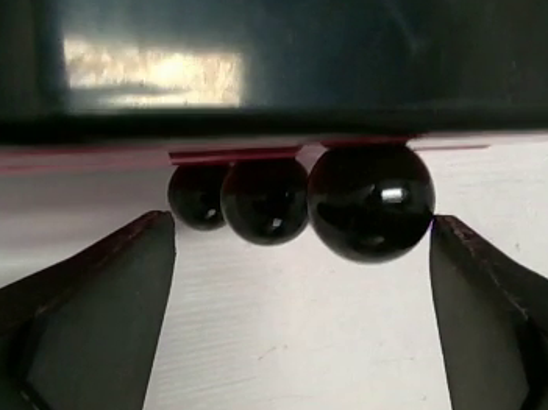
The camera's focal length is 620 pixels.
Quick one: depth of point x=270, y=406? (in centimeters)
30.5
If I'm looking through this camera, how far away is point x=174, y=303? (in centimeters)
28.3
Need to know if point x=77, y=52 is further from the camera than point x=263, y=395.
no
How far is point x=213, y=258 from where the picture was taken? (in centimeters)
29.1
